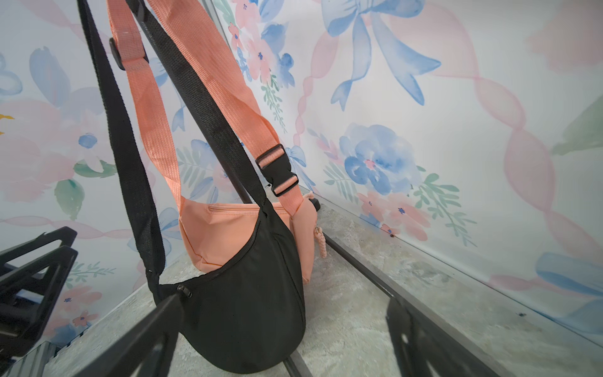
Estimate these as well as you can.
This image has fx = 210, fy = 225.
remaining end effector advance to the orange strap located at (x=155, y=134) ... 22.2 cm
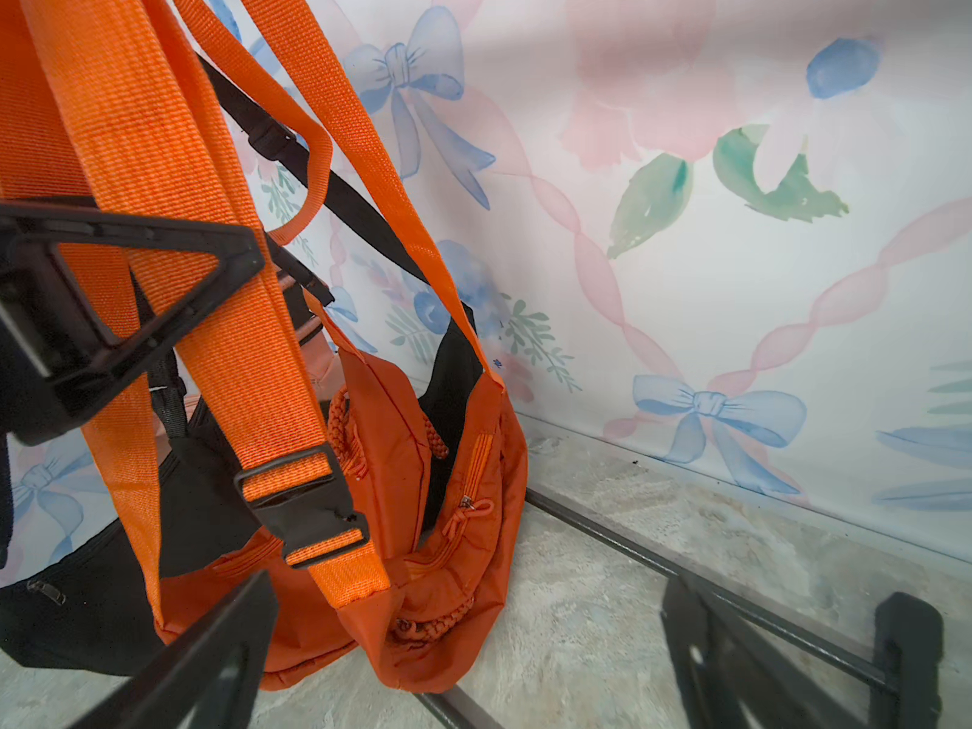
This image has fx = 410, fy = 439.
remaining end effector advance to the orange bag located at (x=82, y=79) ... 9.0 cm
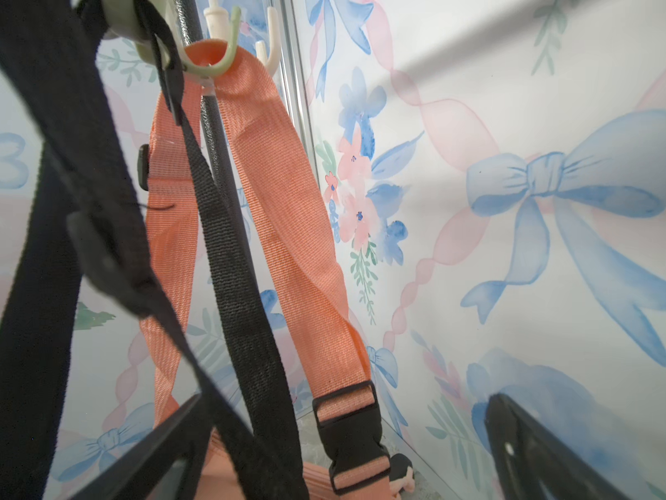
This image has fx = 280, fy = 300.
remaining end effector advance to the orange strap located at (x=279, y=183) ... 10.9 cm
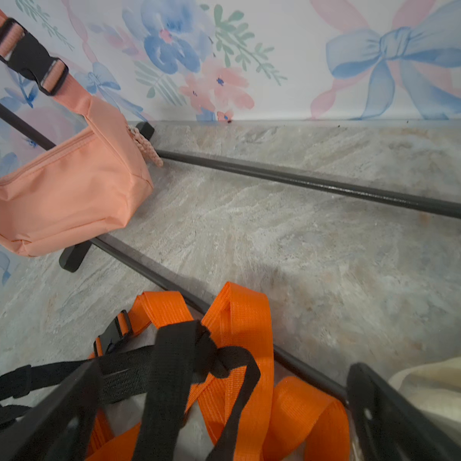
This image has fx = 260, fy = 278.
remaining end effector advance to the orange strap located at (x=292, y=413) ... 5.8 cm
